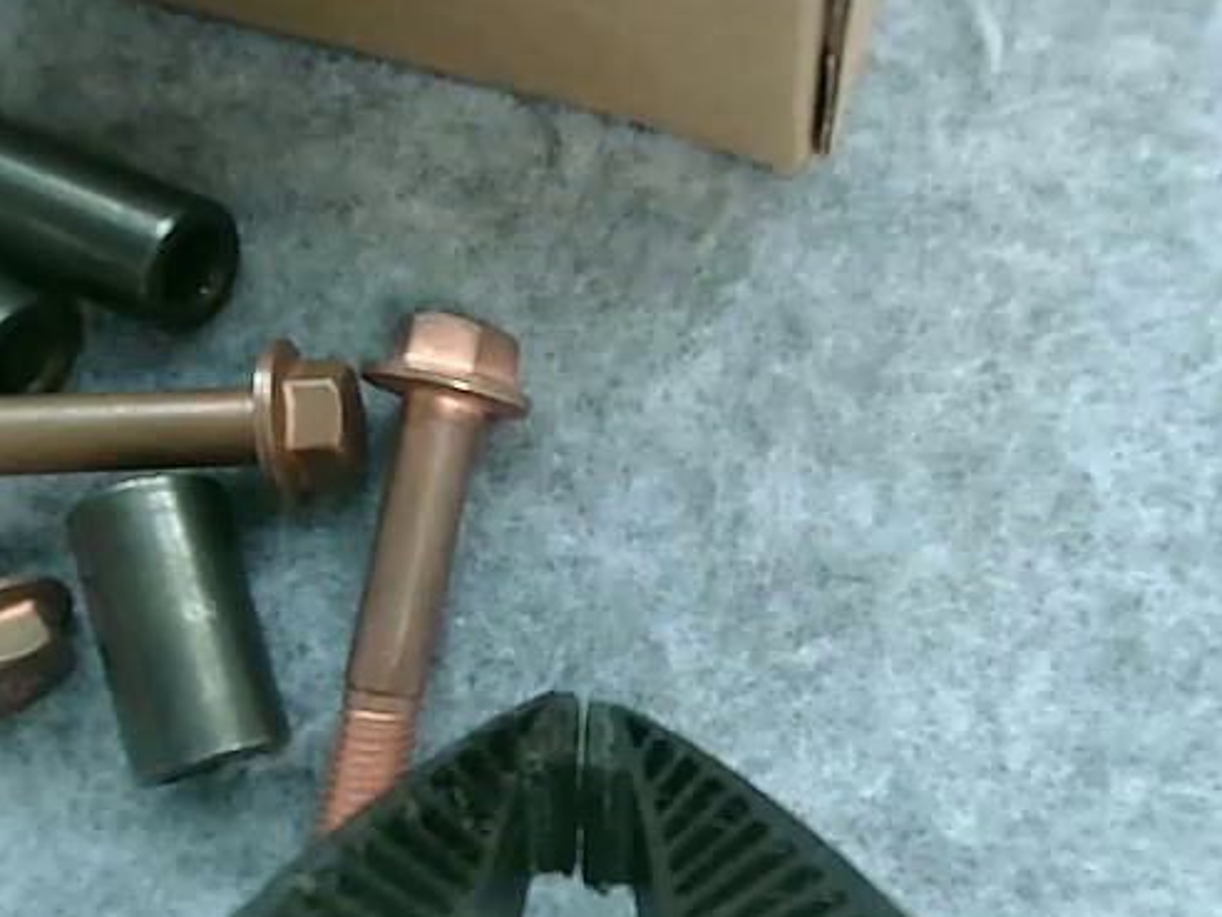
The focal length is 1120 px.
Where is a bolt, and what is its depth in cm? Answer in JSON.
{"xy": [413, 562], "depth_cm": 12.7}
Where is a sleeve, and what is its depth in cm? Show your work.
Position in the image: (182, 625)
Endpoints: (138, 478), (213, 766)
Size in pixels = sqrt((213 - 138)^2 + (766 - 478)^2) = 298 px
Actual size: about 3.5 cm
Depth = focal length * actual size / size in pixels = 1120 * 3.5 / 298 = 13.2 cm
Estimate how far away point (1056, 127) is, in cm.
14.5
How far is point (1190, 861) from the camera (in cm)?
13.1
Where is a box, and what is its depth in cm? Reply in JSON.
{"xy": [463, 1], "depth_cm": 13.3}
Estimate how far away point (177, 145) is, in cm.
15.4
